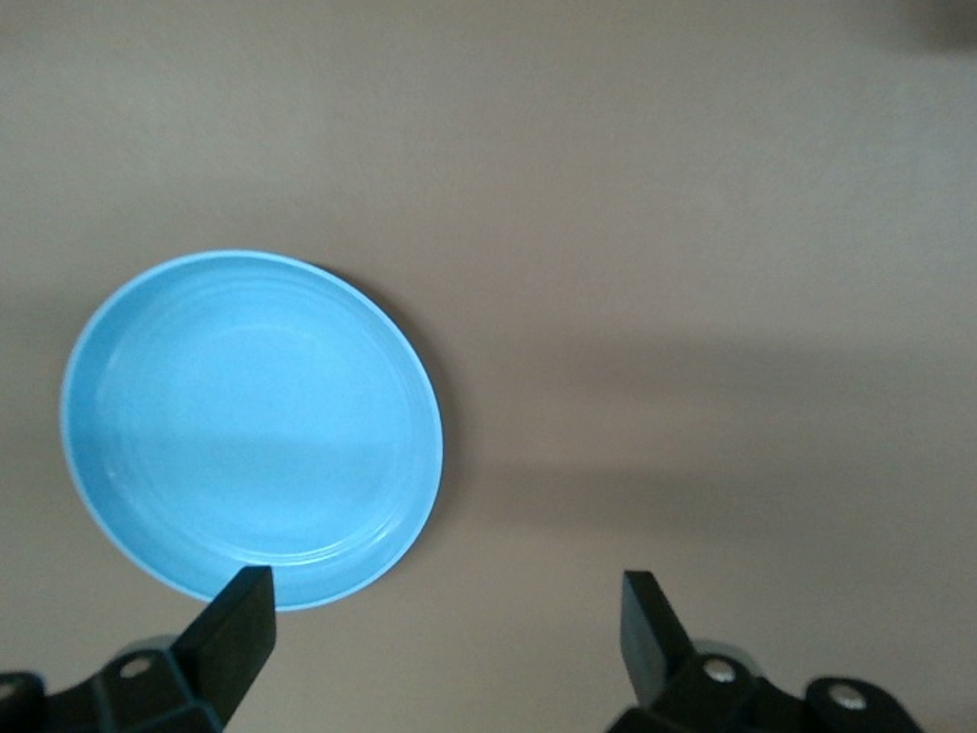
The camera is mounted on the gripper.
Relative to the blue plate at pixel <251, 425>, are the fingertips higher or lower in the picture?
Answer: The fingertips are lower in the picture.
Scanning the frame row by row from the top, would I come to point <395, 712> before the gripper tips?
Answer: Nope.
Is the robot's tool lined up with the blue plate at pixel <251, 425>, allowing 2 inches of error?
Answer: nope
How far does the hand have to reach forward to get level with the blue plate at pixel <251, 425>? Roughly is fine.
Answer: I'd say 7 inches.
